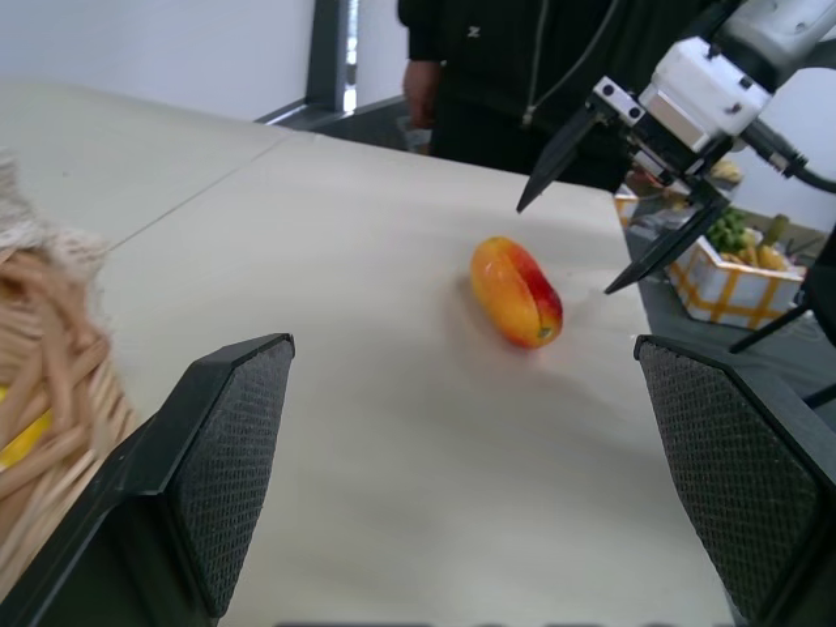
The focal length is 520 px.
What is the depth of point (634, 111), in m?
0.277
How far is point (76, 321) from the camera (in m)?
0.147
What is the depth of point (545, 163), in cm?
32.0
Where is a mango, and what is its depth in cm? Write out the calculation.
Pixel: (519, 291)
Endpoints: (485, 312), (544, 273)
Span in the image = √((544 - 485)² + (312 - 273)²) = 71 px
True span ≈ 4.3 cm
Distance = focal length · true span / span in the image = 520 · 4.3 / 71 = 31.5 cm
